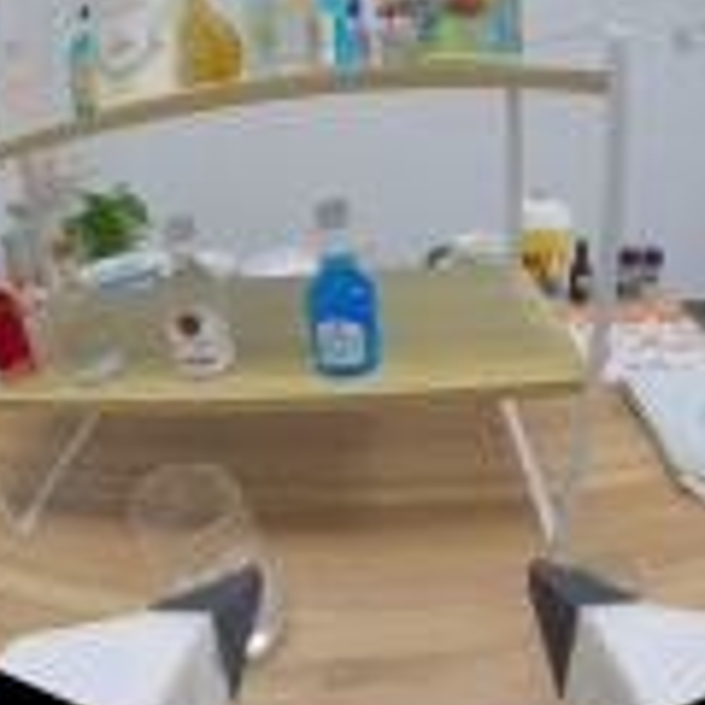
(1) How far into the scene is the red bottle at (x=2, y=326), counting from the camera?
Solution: Around 31.1 cm.
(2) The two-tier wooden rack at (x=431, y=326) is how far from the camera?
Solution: Around 35.3 cm.
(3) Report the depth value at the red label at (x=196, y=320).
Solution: Around 29.1 cm.
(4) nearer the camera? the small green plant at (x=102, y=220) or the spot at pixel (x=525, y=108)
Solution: The small green plant at (x=102, y=220).
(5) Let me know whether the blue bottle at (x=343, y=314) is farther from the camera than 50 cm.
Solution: No.
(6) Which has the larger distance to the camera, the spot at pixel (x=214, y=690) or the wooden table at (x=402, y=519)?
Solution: The wooden table at (x=402, y=519).
